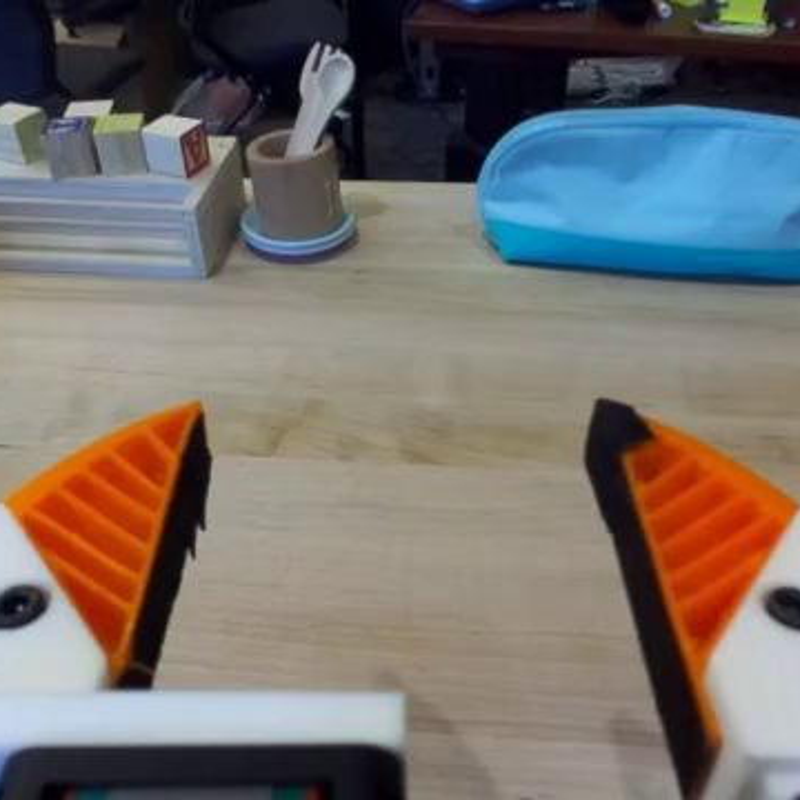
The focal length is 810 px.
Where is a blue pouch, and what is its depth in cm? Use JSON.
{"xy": [676, 190], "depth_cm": 50.6}
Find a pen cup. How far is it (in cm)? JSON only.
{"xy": [296, 181], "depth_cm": 52.2}
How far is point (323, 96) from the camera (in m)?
0.530
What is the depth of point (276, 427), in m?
0.423
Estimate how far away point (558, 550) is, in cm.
36.0
